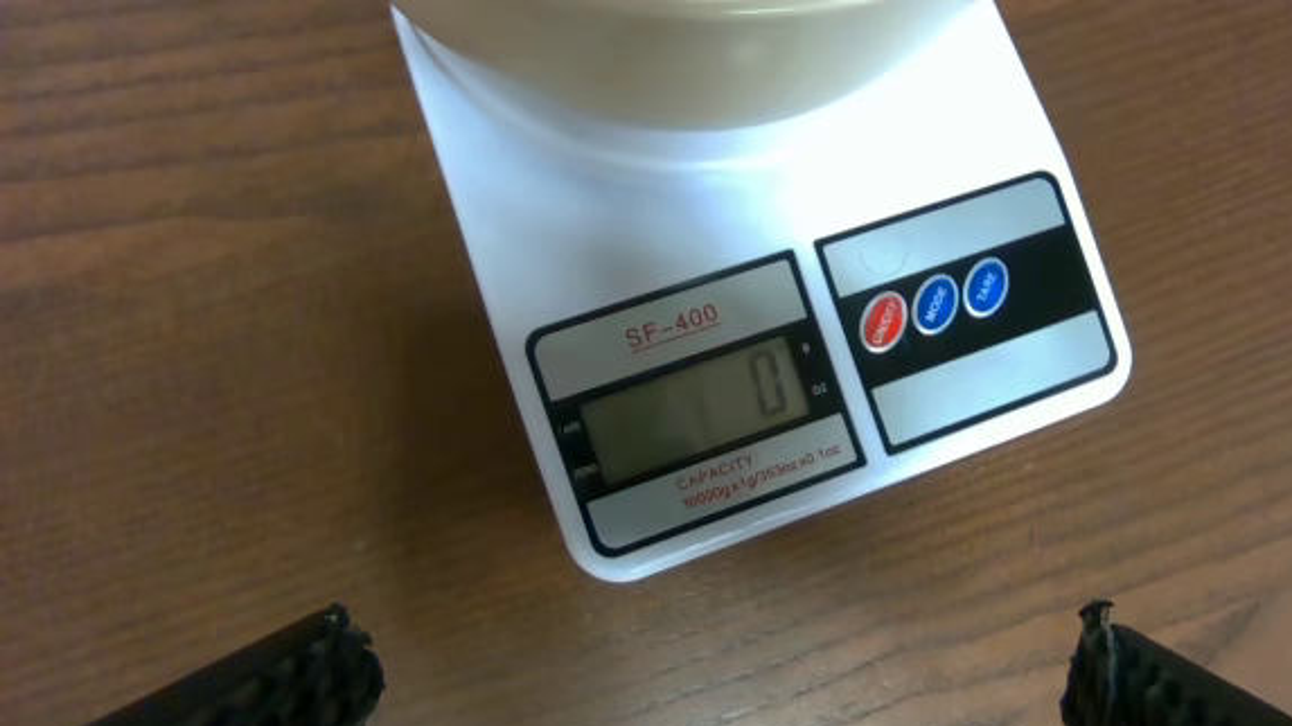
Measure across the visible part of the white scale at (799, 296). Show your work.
Real size ≈ 14.9 cm
Opposite edges: (485, 306), (1045, 119)
Size in pixels = sqrt((1045 - 485)^2 + (306 - 119)^2) = 590 px
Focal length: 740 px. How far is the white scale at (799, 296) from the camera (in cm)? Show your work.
Depth = focal length * real size / size in pixels = 740 * 14.9 / 590 = 18.7 cm
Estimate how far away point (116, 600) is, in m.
0.170
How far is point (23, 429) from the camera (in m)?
0.175
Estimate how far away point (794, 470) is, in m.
0.175
